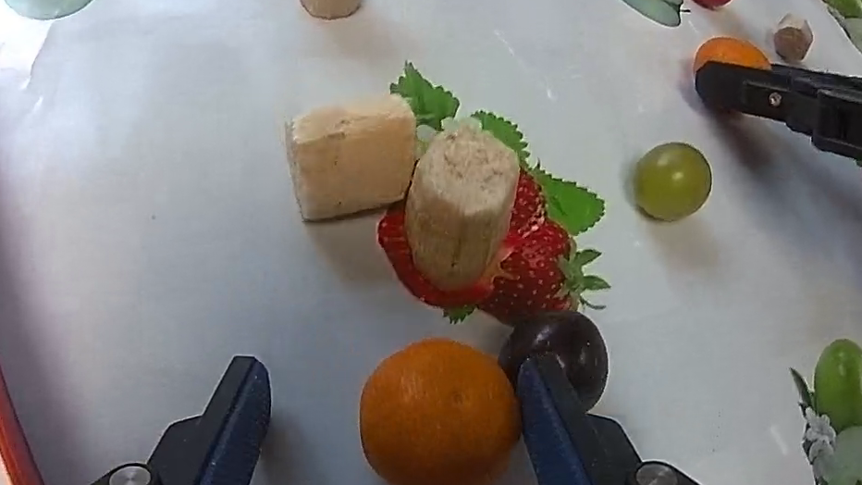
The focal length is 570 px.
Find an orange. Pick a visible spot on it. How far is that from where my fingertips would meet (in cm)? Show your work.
Where the fingertips would meet: pixel (390, 370), depth ≈ 13.1 cm
Orange: pixel (437, 409), depth ≈ 10.4 cm
Forward = object depth − fingertip depth = 10.4 − 13.1 = -2.7 cm
Right of the fingertips ≈ 0.9 cm
Down from the fingertips ≈ 0.1 cm
Distance = √(forward² + right² + down²) = √((-2.7)² + 0.9² + 0.1²) = 2.8 cm
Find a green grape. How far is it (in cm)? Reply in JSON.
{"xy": [674, 180], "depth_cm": 16.5}
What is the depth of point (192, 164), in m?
0.155
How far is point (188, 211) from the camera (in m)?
0.148
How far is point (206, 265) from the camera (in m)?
0.142
